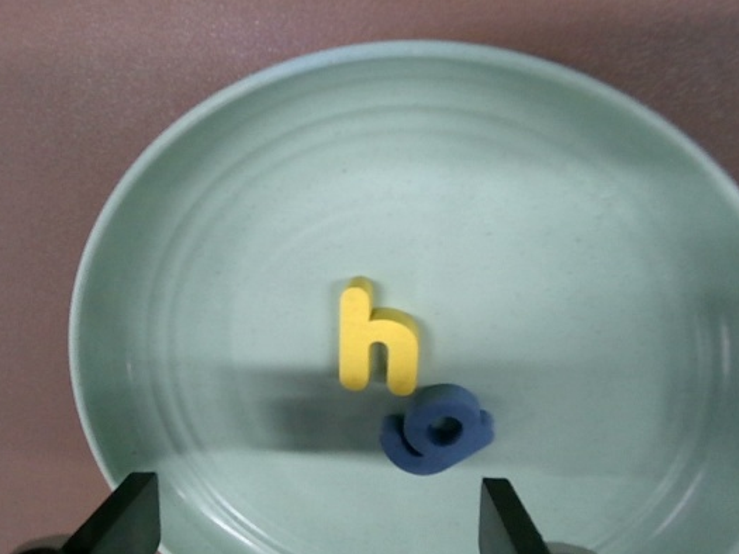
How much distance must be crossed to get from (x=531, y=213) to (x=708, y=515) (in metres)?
0.100

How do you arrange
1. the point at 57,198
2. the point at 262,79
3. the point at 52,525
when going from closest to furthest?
the point at 262,79 → the point at 57,198 → the point at 52,525

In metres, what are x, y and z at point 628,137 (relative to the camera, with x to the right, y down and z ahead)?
(0.057, -0.031, 0.123)

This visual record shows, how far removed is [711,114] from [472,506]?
0.451 feet

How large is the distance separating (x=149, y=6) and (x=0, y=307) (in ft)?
0.392

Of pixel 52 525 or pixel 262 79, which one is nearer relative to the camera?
pixel 262 79

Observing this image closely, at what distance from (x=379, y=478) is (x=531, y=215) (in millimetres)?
103

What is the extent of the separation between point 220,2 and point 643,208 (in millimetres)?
123

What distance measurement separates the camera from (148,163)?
0.134m

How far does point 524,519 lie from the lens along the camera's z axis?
4.90 inches

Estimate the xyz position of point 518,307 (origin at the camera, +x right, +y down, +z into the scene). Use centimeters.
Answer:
(4.3, 0.9, 15.8)

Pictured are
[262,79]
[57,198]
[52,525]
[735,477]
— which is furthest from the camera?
[52,525]

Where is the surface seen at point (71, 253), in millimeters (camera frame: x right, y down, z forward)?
(-100, -8, 180)

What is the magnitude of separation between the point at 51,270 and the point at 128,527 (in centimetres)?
9.9

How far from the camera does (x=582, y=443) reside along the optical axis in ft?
0.557

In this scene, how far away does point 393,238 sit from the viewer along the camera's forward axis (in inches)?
6.17

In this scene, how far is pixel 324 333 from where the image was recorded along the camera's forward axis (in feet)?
0.559

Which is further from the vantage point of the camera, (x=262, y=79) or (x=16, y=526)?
(x=16, y=526)

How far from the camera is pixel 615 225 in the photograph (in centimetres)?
14.5

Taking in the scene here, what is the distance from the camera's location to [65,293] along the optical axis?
185 millimetres

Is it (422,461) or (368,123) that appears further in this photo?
(422,461)

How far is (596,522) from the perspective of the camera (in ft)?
0.575

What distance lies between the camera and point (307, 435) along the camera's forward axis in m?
0.185
